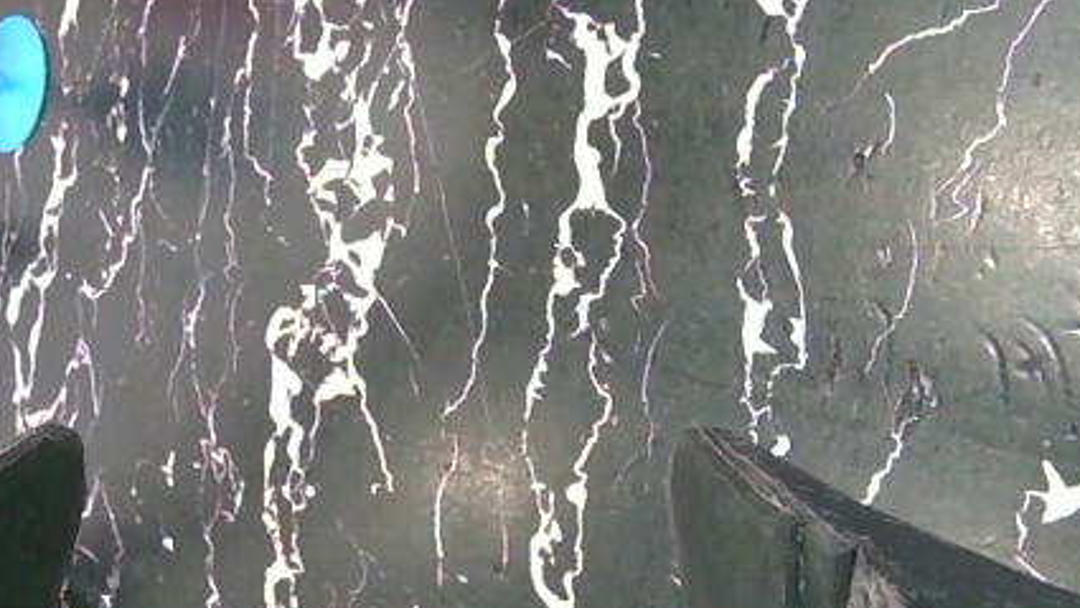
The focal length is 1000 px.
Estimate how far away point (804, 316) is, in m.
0.277
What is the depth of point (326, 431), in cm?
39.4
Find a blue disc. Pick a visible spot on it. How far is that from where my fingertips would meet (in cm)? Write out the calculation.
Where the fingertips would meet: at (374, 442), depth ≈ 14.9 cm
Blue disc: at (11, 105), depth ≈ 54.6 cm
Ahead = object depth - fingertip depth = 54.6 - 14.9 = 39.7 cm
Right of the fingertips ≈ -22.1 cm
Down from the fingertips ≈ -14.0 cm
Straight-line distance = sqrt(ahead^2 + right^2 + down^2) = sqrt(39.7^2 + (-22.1)^2 + (-14.0)^2) = 47.5 cm
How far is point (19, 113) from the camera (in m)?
0.542
